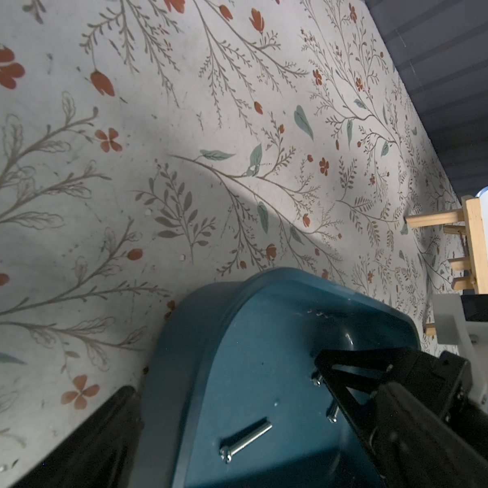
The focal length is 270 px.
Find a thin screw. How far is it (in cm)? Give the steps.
Position in the image: (228, 451)
Edge pixels: (221, 457), (267, 420)
Size in pixels = √((267 − 221)² + (457 − 420)²) = 59 px
Physical size ≈ 4.0 cm
Distance = focal length × physical size ÷ size in pixels = 270 × 4.0 ÷ 59 = 18.3 cm
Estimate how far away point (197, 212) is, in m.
0.169
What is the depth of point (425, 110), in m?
0.502
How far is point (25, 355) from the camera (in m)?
0.112
